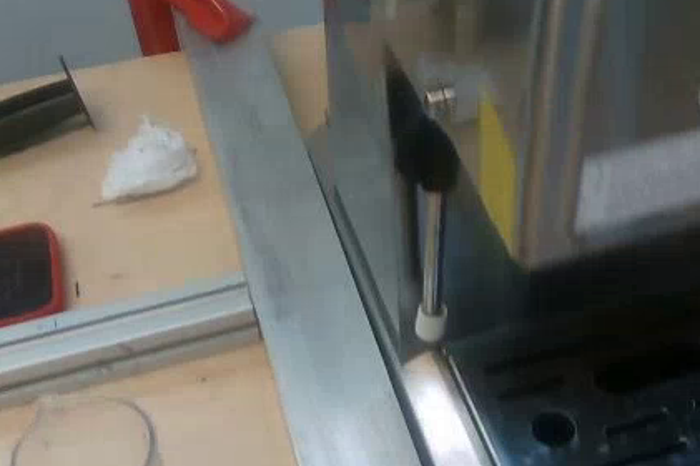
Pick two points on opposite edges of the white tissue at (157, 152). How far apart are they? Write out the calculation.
Actual size: about 4.7 cm
Edges: (109, 162), (188, 146)
Apparent size = sqrt((188 - 109)^2 + (162 - 146)^2) = 81 px
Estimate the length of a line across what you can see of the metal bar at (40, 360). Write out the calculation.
Actual size: about 3.7 cm
Edges: (31, 323), (49, 392)
Apparent size = sqrt((49 - 31)^2 + (392 - 323)^2) = 71 px
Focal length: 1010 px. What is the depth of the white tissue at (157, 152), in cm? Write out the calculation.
Depth = focal length * actual size / apparent size = 1010 * 4.7 / 81 = 58.6 cm
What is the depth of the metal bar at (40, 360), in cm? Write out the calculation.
Depth = focal length * actual size / apparent size = 1010 * 3.7 / 71 = 52.6 cm
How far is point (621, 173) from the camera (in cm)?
24.4
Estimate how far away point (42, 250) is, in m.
0.567
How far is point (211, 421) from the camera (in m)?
0.511
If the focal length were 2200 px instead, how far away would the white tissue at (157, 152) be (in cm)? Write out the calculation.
Depth = focal length * actual size / apparent size = 2200 * 4.7 / 81 = 127.7 cm
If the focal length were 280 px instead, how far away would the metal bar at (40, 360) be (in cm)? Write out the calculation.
Depth = focal length * actual size / apparent size = 280 * 3.7 / 71 = 14.6 cm
